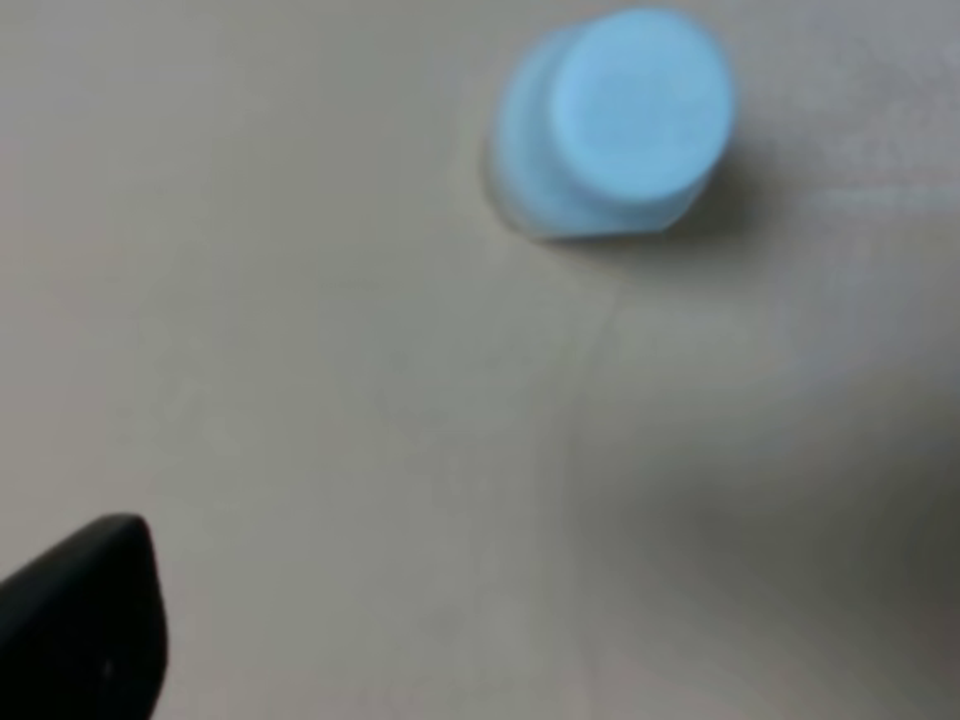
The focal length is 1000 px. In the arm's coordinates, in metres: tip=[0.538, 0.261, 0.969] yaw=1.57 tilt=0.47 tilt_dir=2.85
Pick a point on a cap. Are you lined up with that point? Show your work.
Cap: pixel (638, 100)
Going straight down, the gripper lands at: (452, 440)
Gap right in the image ≈ 0.025 m
Gap up in the image ≈ 0.077 m
Image right, in the arm's axes = (cos(yaw), sin(yaw)) = (cos(1.57), sin(1.57)) = (0.001, 1.000)
Image up, in the arm's axes = (-sin(yaw), cos(yaw)) = (-1.000, 0.001)
Move = gap right × image right + gap up × image up = 0.025 × (0.001, 1.000) + 0.077 × (-1.000, 0.001) = (-0.077, 0.025) m
Goal = tip + move = (0.538, 0.261) + (-0.077, 0.025) = (0.461, 0.286) m
Length of the move = √((-0.077)² + 0.025²) = 0.081 m
Lined up (within 0.02 m)? 0.081 ≥ 0.02, so no
